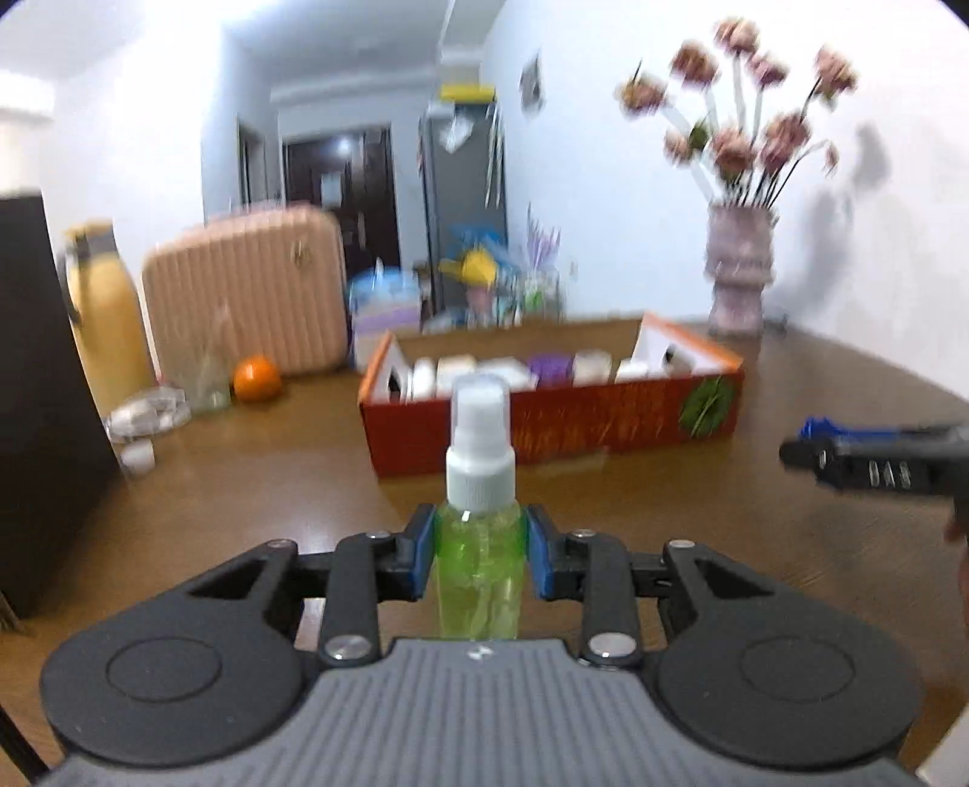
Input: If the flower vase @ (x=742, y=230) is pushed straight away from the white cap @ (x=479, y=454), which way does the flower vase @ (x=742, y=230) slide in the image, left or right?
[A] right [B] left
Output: A
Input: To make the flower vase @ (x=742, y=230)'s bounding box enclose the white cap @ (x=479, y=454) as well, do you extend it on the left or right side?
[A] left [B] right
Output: A
